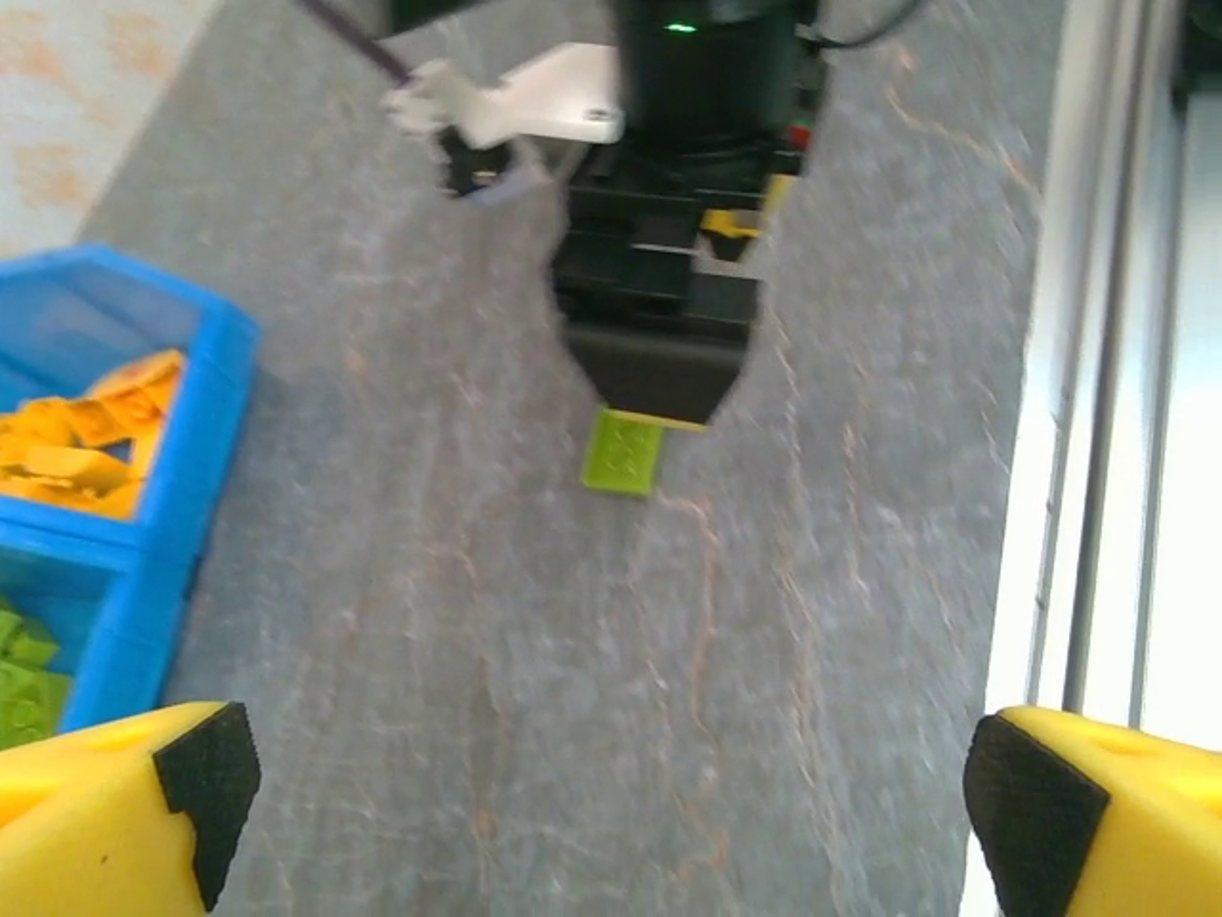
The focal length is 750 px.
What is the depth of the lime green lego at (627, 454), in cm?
37.5
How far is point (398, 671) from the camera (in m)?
0.363
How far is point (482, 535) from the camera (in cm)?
37.8
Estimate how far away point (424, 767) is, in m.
0.339
